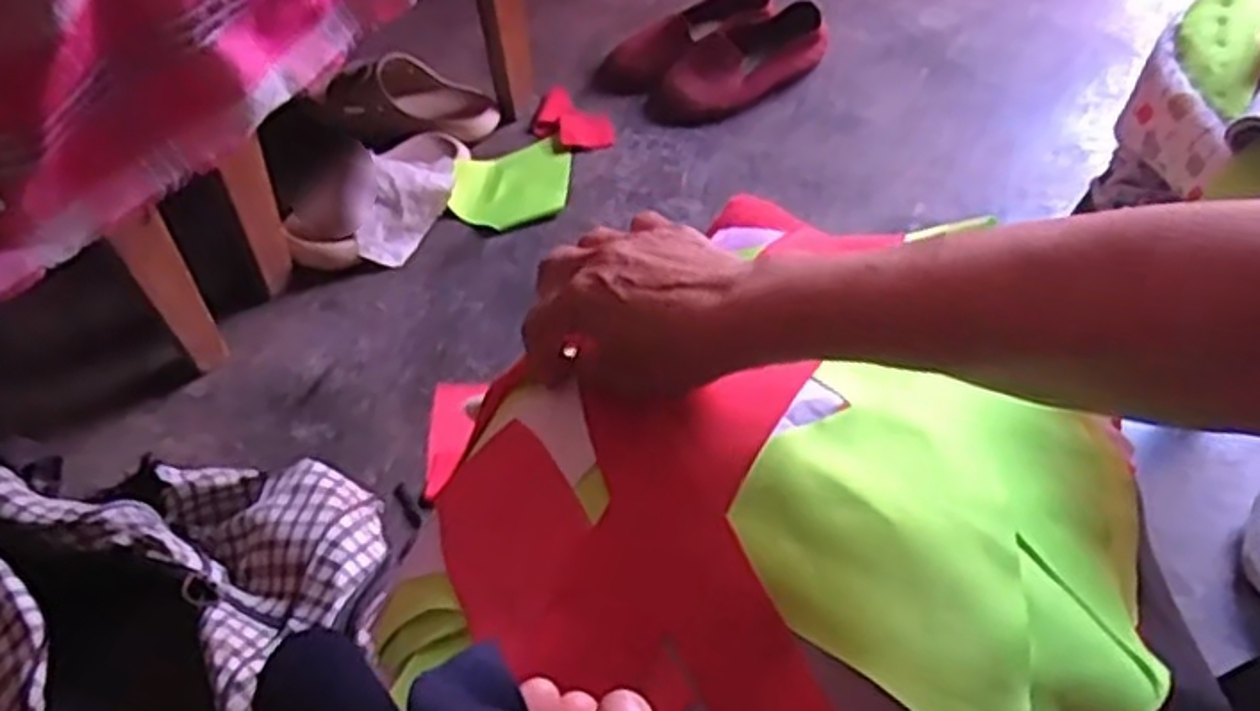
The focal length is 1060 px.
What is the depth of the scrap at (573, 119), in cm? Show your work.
Edge pixels: (541, 99), (610, 146)
Real size ≈ 9.2 cm
Size in the image = √((610 − 541)² + (146 − 99)²) = 83 px
Depth = focal length × real size ÷ size in the image = 1060 × 9.2 ÷ 83 = 117.5 cm
